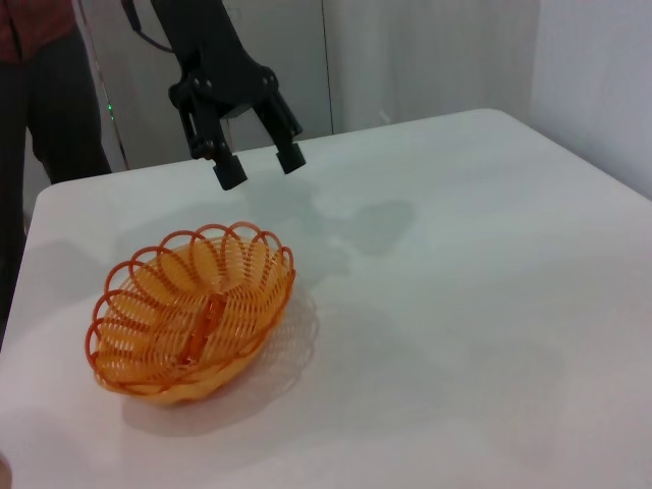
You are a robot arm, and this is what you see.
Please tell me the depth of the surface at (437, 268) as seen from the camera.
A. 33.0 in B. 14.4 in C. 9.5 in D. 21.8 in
D
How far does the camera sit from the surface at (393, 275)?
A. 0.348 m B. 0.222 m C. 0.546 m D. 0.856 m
C
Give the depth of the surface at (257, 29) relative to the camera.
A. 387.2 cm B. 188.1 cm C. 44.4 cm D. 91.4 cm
B
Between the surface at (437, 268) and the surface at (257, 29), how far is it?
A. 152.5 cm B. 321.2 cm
A
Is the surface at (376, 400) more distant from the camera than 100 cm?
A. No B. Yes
A
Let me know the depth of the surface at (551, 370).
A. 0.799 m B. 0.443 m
B
